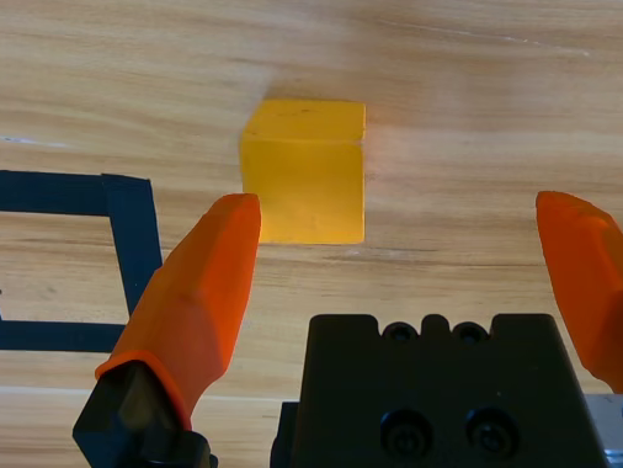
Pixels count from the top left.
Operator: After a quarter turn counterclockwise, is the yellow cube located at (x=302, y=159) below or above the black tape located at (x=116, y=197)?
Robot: above
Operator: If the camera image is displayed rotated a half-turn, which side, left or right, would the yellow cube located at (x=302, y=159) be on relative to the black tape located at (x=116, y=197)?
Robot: left
